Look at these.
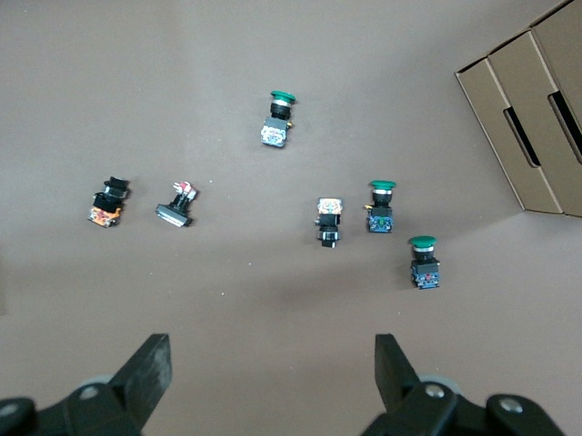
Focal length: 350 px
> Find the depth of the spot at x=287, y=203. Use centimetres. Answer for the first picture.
55.6
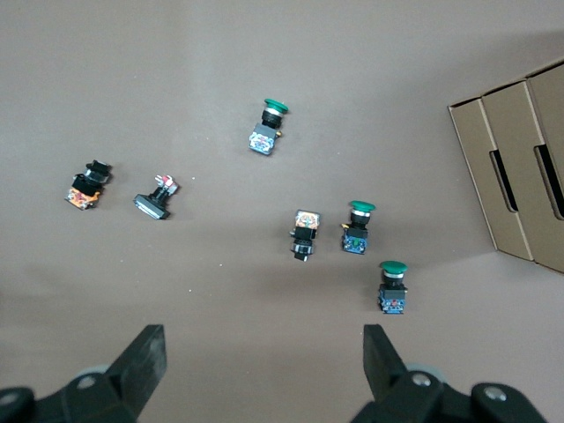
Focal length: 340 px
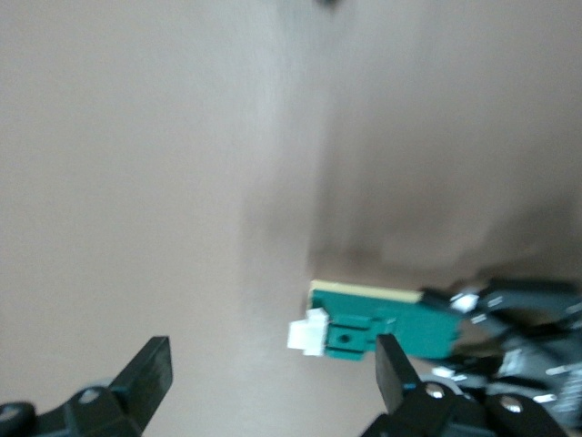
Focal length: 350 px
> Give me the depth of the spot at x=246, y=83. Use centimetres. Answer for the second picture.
51.9
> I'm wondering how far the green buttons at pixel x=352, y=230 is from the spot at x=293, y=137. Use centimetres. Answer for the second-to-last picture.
16.9
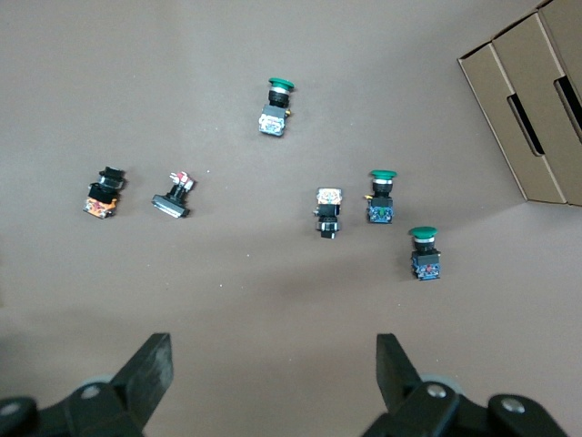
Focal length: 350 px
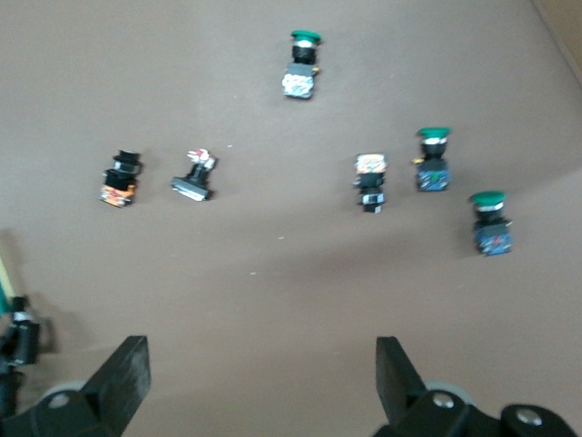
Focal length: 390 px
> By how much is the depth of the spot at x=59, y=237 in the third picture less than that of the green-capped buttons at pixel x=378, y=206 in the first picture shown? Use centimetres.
22.7
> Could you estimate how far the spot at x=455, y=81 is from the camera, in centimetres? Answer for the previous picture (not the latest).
52.0
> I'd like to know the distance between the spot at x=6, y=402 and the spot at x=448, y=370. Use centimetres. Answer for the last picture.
64.0
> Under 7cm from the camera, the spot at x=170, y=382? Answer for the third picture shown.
no
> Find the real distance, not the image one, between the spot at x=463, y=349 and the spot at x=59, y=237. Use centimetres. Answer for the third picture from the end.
37.6
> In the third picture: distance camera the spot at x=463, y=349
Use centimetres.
31.4
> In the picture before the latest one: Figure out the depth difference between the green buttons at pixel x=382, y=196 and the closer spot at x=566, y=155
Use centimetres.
11.5
